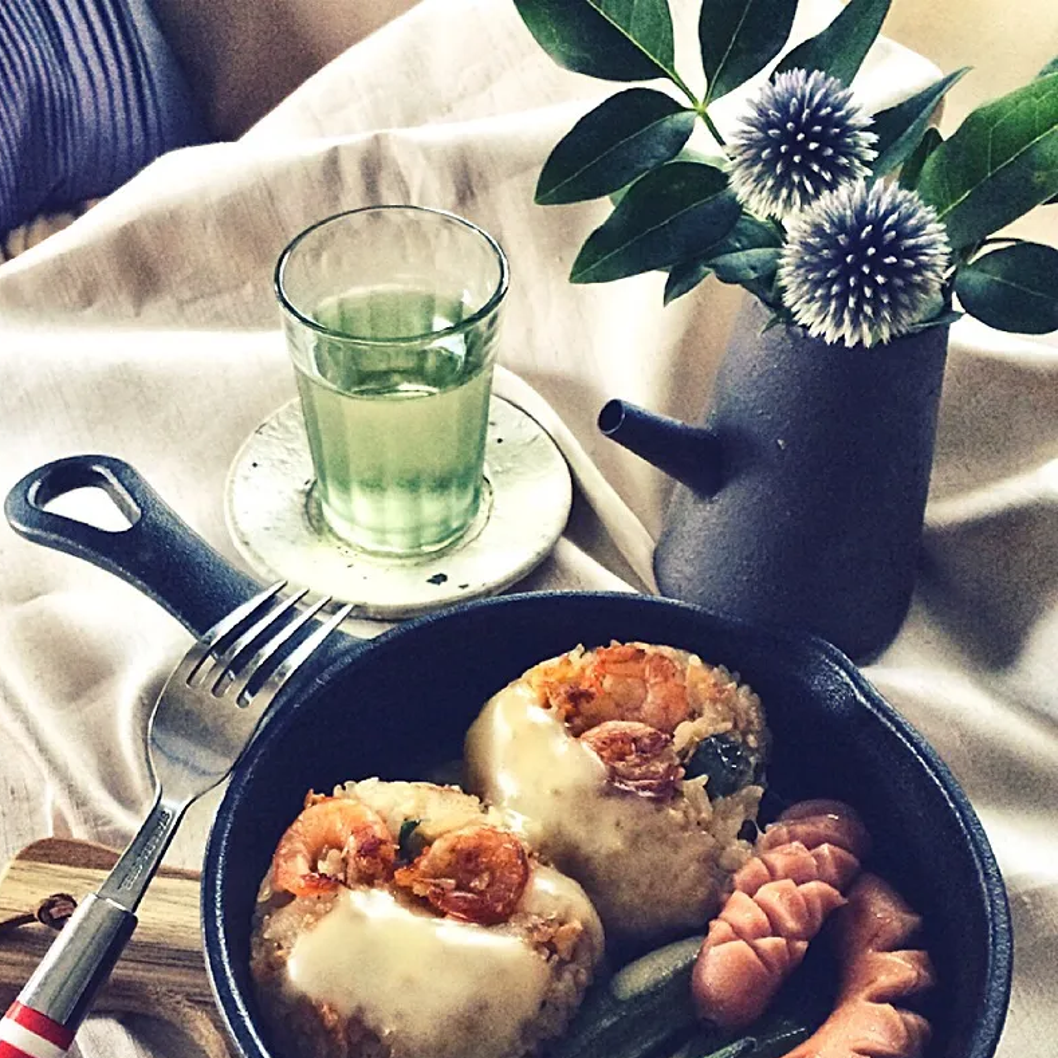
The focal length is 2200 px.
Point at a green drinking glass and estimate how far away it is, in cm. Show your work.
Location: (394, 369)
Opposite edges: (386, 205), (402, 554)
Size in pixels = sqrt((402 - 386)^2 + (554 - 205)^2) = 349 px
Actual size: about 9.4 cm
Distance from the camera = focal length * actual size / size in pixels = 2200 * 9.4 / 349 = 59.3 cm
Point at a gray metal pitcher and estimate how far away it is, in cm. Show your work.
Location: (799, 480)
Opposite edges: (754, 620), (842, 346)
Size in pixels = sqrt((842 - 754)^2 + (620 - 346)^2) = 288 px
Actual size: about 6.9 cm
Distance from the camera = focal length * actual size / size in pixels = 2200 * 6.9 / 288 = 52.7 cm
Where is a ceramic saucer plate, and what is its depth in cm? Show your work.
Location: (400, 581)
Opposite edges: (228, 527), (569, 508)
Size in pixels = sqrt((569 - 228)^2 + (527 - 508)^2) = 342 px
Actual size: about 9.3 cm
Distance from the camera = focal length * actual size / size in pixels = 2200 * 9.3 / 342 = 59.8 cm
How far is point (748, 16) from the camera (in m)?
0.484
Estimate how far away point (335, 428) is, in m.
0.581
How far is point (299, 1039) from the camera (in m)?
0.451
